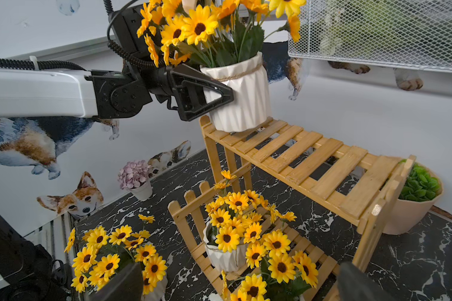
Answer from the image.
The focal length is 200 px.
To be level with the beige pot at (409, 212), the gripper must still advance 0.244 m.
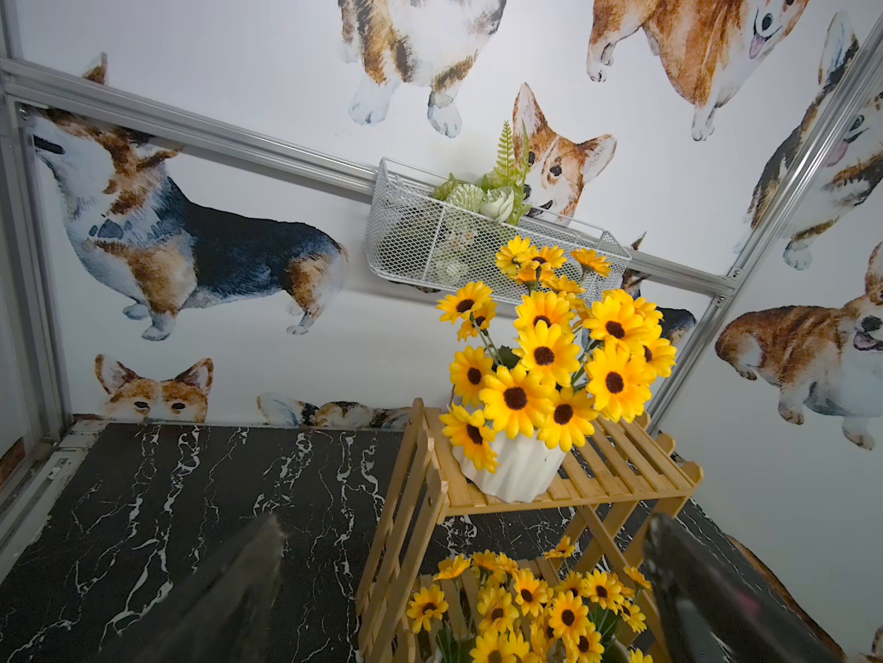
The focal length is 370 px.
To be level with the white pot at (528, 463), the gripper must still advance 0.134 m.
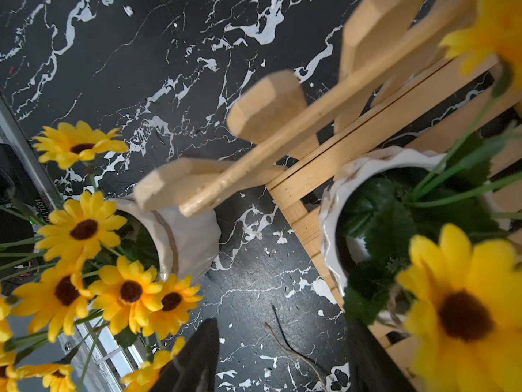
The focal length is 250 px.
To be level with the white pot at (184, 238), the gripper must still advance 0.095 m.
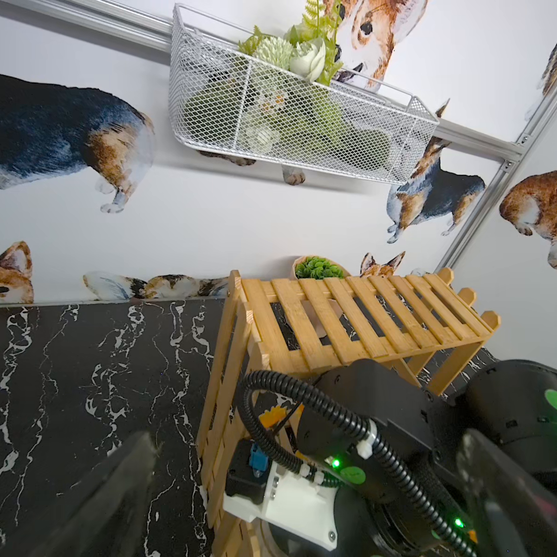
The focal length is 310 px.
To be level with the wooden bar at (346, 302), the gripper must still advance 0.199 m.
